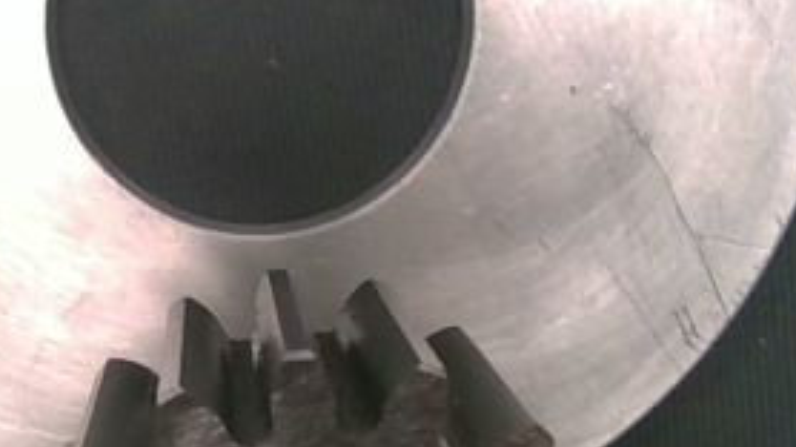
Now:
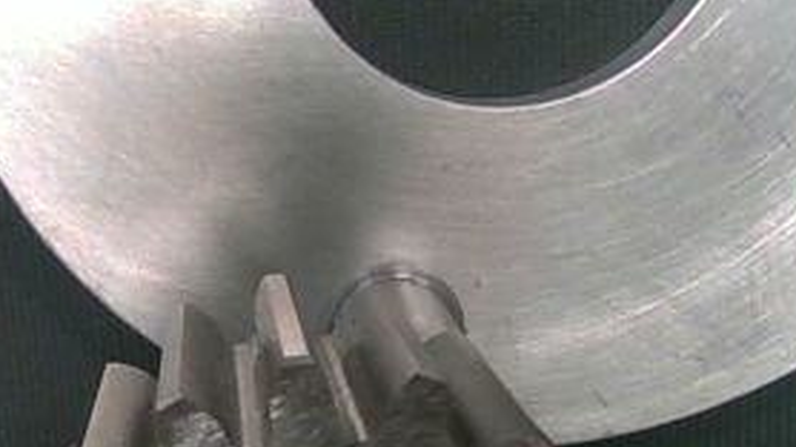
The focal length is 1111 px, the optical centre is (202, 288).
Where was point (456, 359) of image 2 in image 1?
on the gripper
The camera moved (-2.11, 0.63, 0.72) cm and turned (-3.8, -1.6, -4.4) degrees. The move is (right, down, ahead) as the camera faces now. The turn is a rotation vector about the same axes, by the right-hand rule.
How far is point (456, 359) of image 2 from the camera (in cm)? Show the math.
Match in image 1: it moves with the camera, so can't triangulate
Depth ≈ 8.5 cm
